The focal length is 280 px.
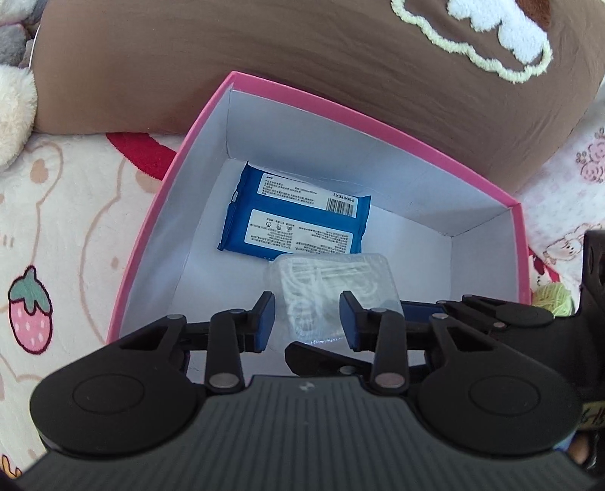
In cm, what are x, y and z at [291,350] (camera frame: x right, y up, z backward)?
(-0.7, -6.1, -13.6)

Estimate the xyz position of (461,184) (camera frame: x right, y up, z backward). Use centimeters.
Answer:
(13.9, 4.3, -22.0)

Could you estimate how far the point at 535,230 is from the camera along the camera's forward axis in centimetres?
33.6

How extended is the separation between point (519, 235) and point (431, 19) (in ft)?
0.675

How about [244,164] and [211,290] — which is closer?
[211,290]

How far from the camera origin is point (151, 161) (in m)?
0.238

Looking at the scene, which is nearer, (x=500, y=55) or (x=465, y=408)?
(x=465, y=408)

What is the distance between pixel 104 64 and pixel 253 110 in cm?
14.6

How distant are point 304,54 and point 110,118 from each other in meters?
0.188

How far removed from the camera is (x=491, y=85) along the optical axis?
0.175 meters

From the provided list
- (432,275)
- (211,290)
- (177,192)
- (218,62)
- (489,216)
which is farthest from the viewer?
(432,275)

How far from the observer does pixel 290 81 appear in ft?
0.634

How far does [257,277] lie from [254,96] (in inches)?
5.70

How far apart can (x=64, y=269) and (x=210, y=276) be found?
143 mm

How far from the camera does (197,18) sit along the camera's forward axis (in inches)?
6.05

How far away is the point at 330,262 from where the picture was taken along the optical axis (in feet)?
0.553

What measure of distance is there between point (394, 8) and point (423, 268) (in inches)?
9.97

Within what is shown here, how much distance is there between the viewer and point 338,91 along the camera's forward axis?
0.199 metres

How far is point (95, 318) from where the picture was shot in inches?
7.07

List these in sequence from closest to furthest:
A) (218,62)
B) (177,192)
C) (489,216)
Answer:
1. (177,192)
2. (218,62)
3. (489,216)

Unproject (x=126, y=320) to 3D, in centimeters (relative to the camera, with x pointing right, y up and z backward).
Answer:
(-8.8, -4.4, -11.4)

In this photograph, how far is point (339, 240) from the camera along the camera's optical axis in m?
0.242
